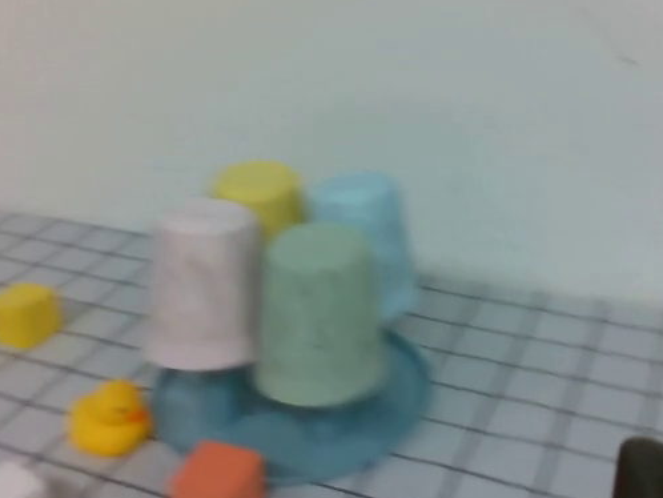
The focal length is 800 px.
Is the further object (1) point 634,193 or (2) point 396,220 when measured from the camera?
(1) point 634,193

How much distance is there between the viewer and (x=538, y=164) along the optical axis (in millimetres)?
576

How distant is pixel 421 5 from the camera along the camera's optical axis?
55.9 cm

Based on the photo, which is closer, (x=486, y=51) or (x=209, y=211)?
(x=209, y=211)

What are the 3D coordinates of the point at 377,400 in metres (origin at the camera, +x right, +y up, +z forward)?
(0.029, -0.095, 0.501)

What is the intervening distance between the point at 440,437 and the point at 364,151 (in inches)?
9.84

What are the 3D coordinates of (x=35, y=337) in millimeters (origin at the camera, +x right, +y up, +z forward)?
(-214, -64, 586)

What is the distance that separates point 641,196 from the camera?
55.6 cm

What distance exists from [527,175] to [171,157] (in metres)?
0.316

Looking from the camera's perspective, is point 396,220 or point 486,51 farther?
point 486,51

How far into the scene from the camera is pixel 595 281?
60.0cm

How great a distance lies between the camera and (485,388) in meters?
0.516

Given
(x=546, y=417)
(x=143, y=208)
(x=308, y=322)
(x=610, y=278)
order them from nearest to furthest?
(x=308, y=322) → (x=546, y=417) → (x=610, y=278) → (x=143, y=208)

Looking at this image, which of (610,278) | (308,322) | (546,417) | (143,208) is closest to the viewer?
(308,322)

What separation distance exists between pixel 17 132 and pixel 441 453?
0.529m

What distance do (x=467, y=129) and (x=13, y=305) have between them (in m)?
0.348

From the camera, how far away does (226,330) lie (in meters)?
0.433

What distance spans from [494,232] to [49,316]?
33.8 cm

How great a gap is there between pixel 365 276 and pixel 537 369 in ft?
0.570

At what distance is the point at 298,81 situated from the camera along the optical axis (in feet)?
2.070

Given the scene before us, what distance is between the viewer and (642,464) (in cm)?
10.2

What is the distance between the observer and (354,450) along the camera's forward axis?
1.517ft

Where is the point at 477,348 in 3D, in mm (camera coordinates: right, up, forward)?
(101, -69, 554)
